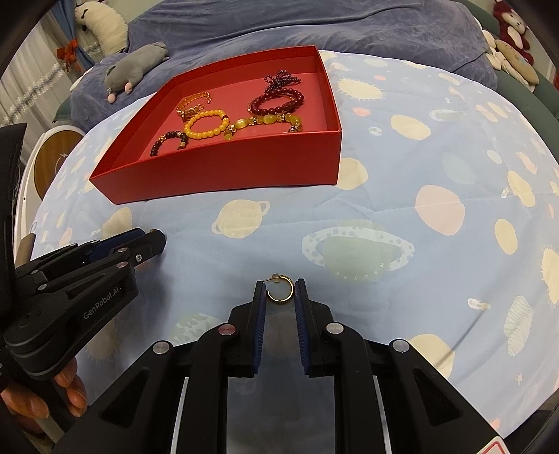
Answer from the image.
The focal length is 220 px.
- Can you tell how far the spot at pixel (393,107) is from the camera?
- about 0.198 m
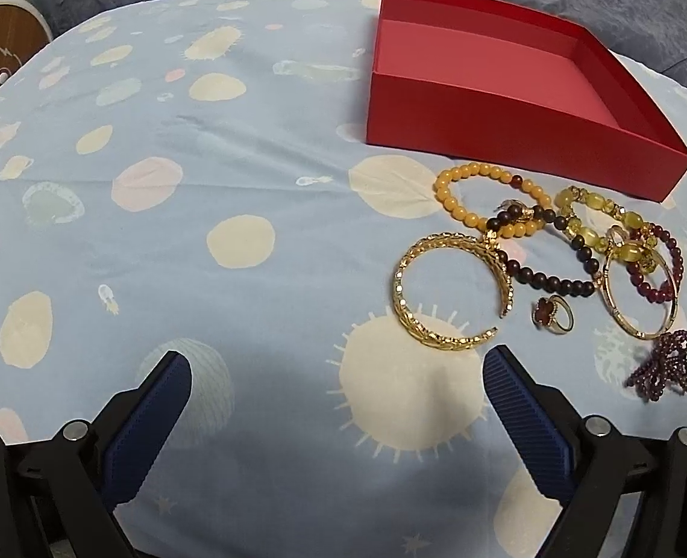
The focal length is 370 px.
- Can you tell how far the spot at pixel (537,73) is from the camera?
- about 0.291 m
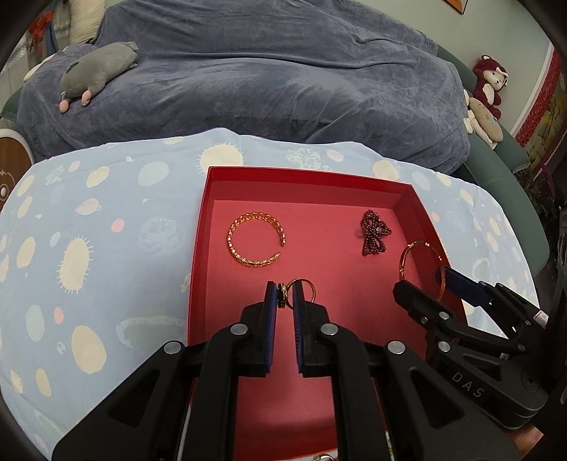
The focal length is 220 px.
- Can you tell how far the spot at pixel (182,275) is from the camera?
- about 0.182 m
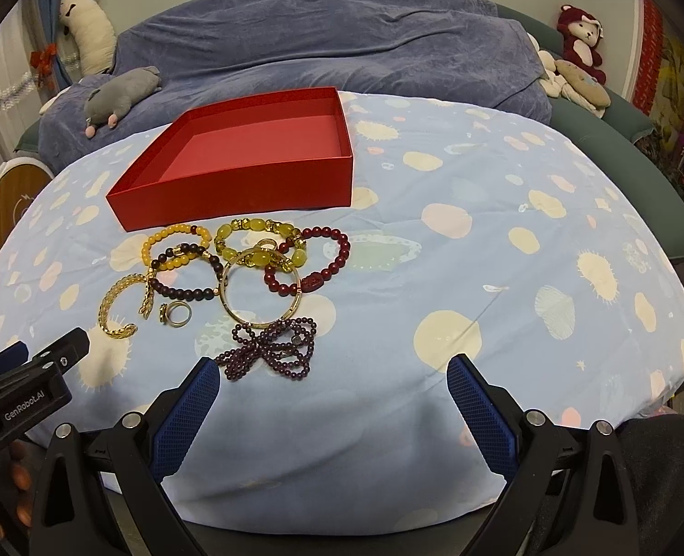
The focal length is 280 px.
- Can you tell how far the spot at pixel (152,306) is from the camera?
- about 0.184 m
